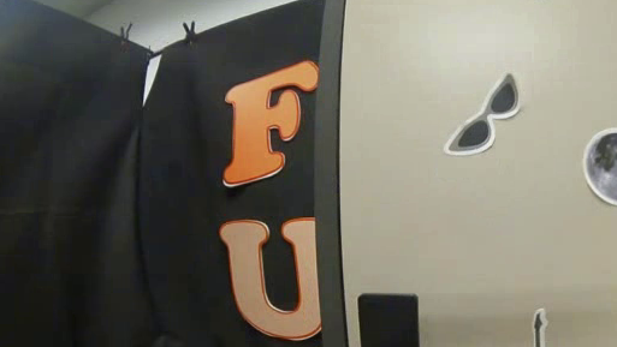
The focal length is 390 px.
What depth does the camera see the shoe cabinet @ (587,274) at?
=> Approx. 15.0 cm.
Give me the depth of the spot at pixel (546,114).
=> Approx. 17.6 cm.
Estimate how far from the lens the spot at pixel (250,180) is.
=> Approx. 95.8 cm.
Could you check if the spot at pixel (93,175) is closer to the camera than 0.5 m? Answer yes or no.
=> No.
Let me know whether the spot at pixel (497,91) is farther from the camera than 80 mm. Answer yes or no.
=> Yes.
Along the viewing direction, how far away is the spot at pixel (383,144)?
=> Approx. 21.8 cm.
